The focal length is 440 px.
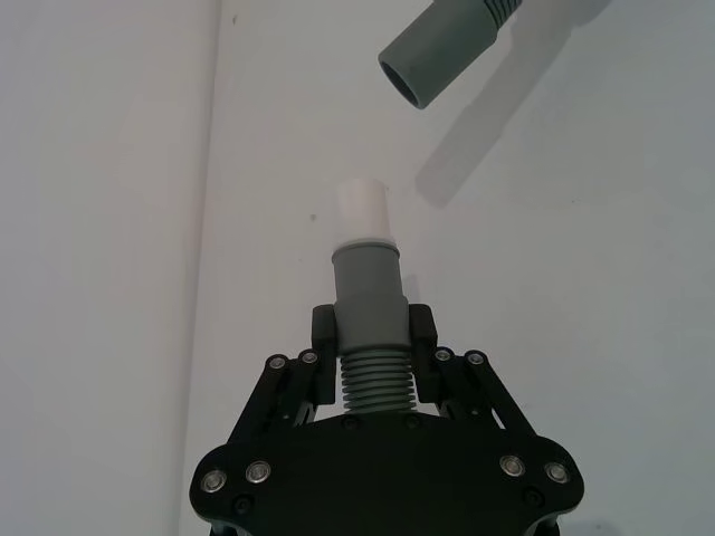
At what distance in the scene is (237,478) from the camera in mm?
85

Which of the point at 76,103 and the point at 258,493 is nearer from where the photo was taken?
the point at 258,493

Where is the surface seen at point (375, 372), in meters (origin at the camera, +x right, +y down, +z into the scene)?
(0.006, 0.030, 0.130)

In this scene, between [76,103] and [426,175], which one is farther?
[76,103]

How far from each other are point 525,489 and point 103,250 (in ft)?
1.341

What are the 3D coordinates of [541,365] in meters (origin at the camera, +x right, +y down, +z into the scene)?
(0.068, 0.035, 0.161)

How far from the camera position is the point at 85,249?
0.384m

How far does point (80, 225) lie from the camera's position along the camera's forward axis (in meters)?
0.386

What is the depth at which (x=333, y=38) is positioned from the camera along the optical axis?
0.981 ft

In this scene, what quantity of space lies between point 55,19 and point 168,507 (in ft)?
1.452

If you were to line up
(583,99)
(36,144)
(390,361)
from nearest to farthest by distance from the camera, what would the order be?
(390,361), (583,99), (36,144)

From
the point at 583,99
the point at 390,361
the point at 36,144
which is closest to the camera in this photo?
the point at 390,361

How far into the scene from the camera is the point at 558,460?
8.9 cm

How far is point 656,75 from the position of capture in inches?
6.56

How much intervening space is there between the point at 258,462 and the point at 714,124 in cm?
18.0

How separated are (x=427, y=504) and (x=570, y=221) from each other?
0.130 m

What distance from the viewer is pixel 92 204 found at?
1.296 ft

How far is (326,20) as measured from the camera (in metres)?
0.309

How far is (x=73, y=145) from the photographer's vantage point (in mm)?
395

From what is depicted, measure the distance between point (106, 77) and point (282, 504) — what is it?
48.5 cm

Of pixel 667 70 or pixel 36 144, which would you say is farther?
pixel 36 144

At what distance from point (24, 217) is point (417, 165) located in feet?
1.092

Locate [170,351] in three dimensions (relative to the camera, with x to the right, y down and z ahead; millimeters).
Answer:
(-151, 66, 356)
